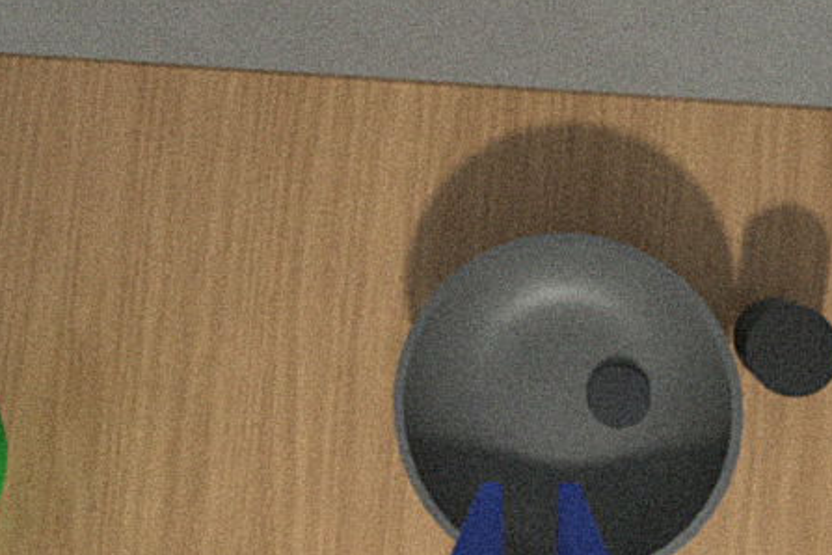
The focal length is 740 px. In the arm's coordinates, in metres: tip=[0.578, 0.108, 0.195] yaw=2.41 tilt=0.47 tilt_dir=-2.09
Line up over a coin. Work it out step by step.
Coin: at (618, 395)
Spot straight below the gripper: (567, 377)
Gap right in the image ≈ 0.016 m
Gap up in the image ≈ -0.004 m
Image right, in the arm's axes = (cos(yaw), sin(yaw)) = (cos(2.41), sin(2.41)) = (-0.744, 0.668)
Image up, in the arm's axes = (-sin(yaw), cos(yaw)) = (-0.668, -0.744)
Move = gap right × image right + gap up × image up = 0.016 × (-0.744, 0.668) + (-0.004) × (-0.668, -0.744) = (-0.009, 0.014) m
Target = tip + move = (0.578, 0.108) + (-0.009, 0.014) = (0.569, 0.122) m
Length of the move = √((-0.009)² + 0.014²) = 0.017 m
Lined up to begin with (within 0.02 m)? 0.017 < 0.02, so yes
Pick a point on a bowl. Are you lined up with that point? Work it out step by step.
Bowl: at (535, 418)
Spot straight below the gripper: (567, 377)
Gap right in the image ≈ -0.010 m
Gap up in the image ≈ -0.013 m
Image right, in the arm's axes = (cos(yaw), sin(yaw)) = (cos(2.41), sin(2.41)) = (-0.744, 0.668)
Image up, in the arm's axes = (-sin(yaw), cos(yaw)) = (-0.668, -0.744)
Move = gap right × image right + gap up × image up = -0.010 × (-0.744, 0.668) + (-0.013) × (-0.668, -0.744) = (0.016, 0.003) m
Target = tip + move = (0.578, 0.108) + (0.016, 0.003) = (0.594, 0.111) m
Length of the move = √(0.016² + 0.003²) = 0.016 m
Lined up (within 0.02 m)? 0.016 < 0.02, so yes
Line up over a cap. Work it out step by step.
Cap: at (788, 347)
Spot straight below the gripper: (567, 377)
Gap right in the image ≈ 0.062 m
Gap up in the image ≈ 0.014 m
Image right, in the arm's axes = (cos(yaw), sin(yaw)) = (cos(2.41), sin(2.41)) = (-0.744, 0.668)
Image up, in the arm's axes = (-sin(yaw), cos(yaw)) = (-0.668, -0.744)
Move = gap right × image right + gap up × image up = 0.062 × (-0.744, 0.668) + 0.014 × (-0.668, -0.744) = (-0.055, 0.031) m
Target = tip + move = (0.578, 0.108) + (-0.055, 0.031) = (0.523, 0.139) m
Length of the move = √((-0.055)² + 0.031²) = 0.063 m
Lined up to begin with (within 0.02 m)? 0.063 ≥ 0.02, so no
